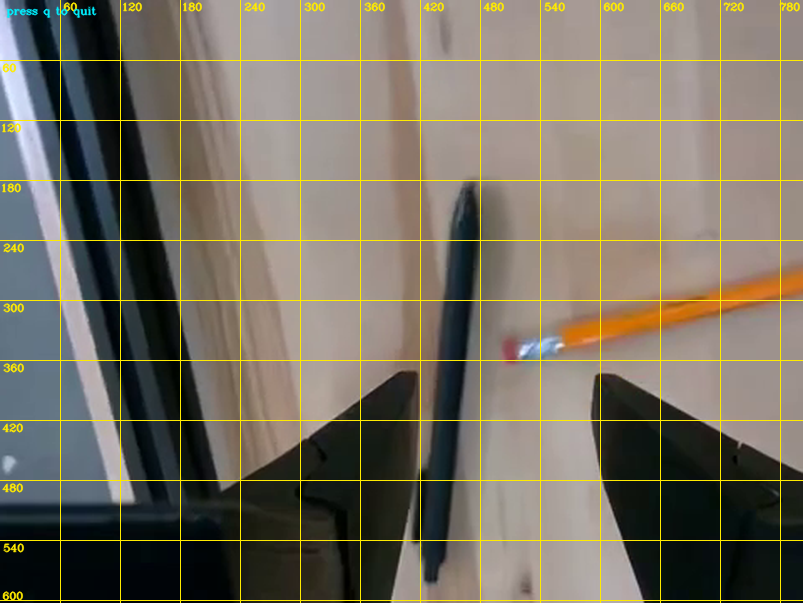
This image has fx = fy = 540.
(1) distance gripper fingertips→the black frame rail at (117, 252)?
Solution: Roughly 15.1 cm.
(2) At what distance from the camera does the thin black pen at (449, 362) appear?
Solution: Roughly 18.6 cm.
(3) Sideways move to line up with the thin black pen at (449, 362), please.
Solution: 1.6 cm to the left.
